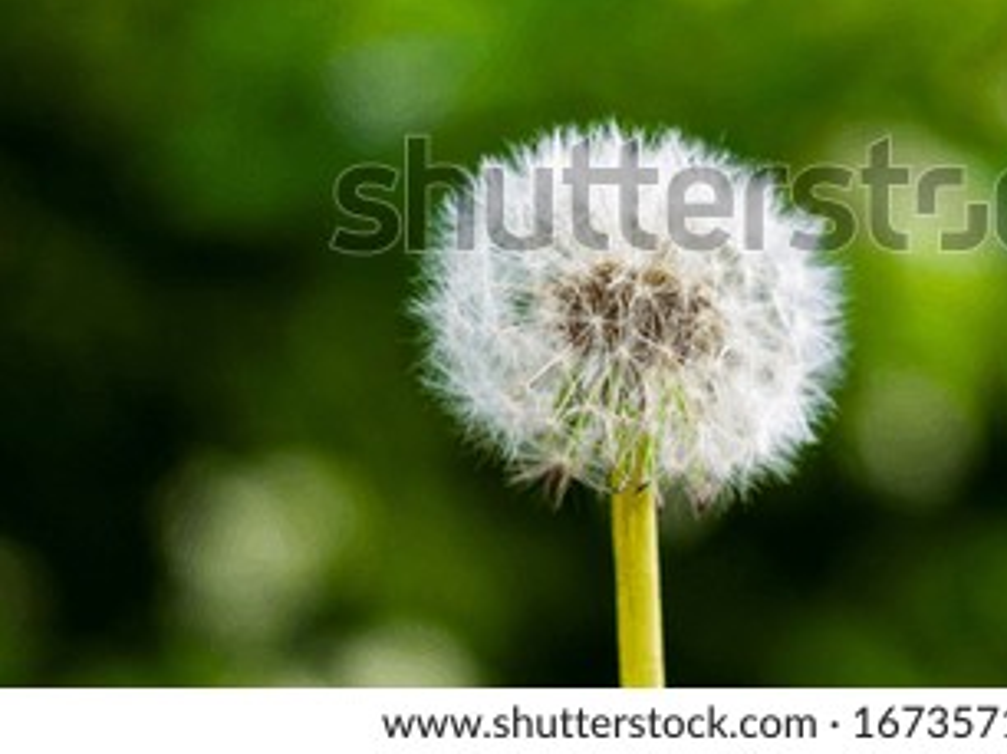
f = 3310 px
(1) Ignore everything else; how wide is the dandelion stem at (640, 587)? Use mm.
Solution: 4 millimeters
